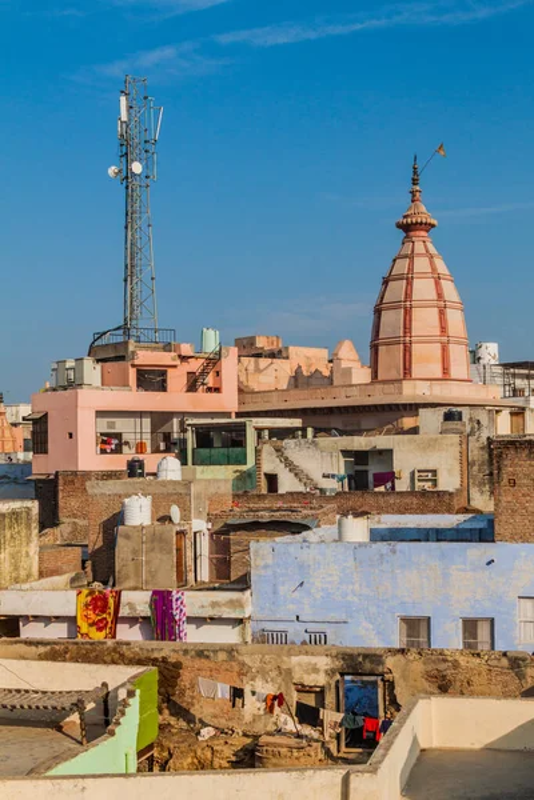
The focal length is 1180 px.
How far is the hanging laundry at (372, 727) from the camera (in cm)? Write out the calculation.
Edge pixels: (370, 717), (370, 739)
Actual span ≈ 35.5 cm
Span in pixels = 739 - 717 = 22 px
Depth = focal length × actual span / span in pixels = 1180 × 35.5 / 22 = 1904.1 cm
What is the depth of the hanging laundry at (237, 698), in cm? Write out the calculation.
Edge pixels: (237, 687), (237, 708)
Actual span ≈ 34.2 cm
Span in pixels = 708 - 687 = 21 px
Depth = focal length × actual span / span in pixels = 1180 × 34.2 / 21 = 1921.7 cm
